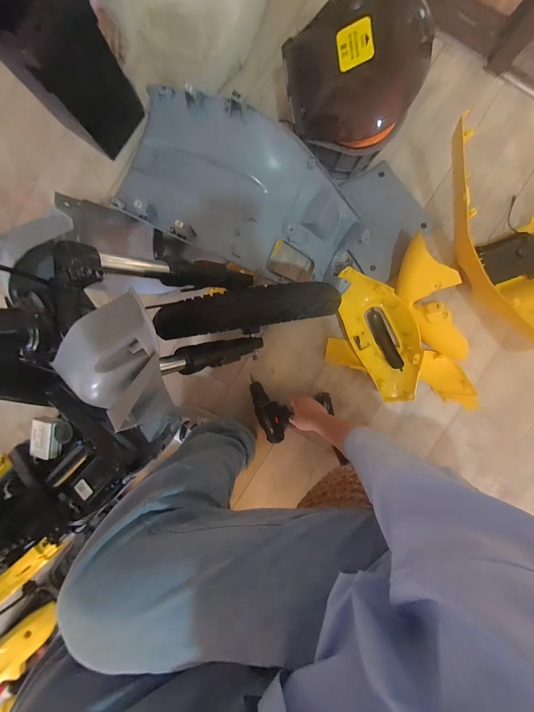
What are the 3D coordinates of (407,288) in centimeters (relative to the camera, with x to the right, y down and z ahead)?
(35.2, -16.9, 70.8)

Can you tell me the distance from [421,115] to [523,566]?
102.6 cm

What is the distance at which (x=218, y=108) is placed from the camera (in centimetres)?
61.0

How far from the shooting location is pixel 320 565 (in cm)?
31.7

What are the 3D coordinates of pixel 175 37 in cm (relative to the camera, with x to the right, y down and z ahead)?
(-23.2, -80.2, 71.0)

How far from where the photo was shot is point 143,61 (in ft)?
2.405

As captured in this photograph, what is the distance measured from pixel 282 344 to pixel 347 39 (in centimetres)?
65.2

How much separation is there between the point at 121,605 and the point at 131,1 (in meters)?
1.177

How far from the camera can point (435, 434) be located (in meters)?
0.804

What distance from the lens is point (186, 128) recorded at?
648 mm

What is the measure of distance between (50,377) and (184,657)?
337 millimetres

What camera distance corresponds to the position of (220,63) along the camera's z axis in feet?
2.437

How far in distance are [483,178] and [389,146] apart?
0.273 m

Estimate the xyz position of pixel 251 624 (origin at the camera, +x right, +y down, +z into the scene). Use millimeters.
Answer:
(-16, 272, 286)

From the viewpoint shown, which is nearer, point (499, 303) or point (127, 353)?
point (127, 353)

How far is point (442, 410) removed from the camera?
31.08 inches

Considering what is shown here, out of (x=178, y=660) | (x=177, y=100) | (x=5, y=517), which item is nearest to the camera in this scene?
(x=178, y=660)

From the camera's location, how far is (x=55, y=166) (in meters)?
0.768

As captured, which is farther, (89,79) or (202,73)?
(202,73)

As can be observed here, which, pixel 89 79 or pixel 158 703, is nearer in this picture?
pixel 158 703

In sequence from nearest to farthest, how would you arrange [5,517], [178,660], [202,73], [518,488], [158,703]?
[178,660] → [158,703] → [5,517] → [202,73] → [518,488]

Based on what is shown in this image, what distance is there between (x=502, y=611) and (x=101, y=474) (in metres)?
0.623

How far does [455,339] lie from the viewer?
0.697 m
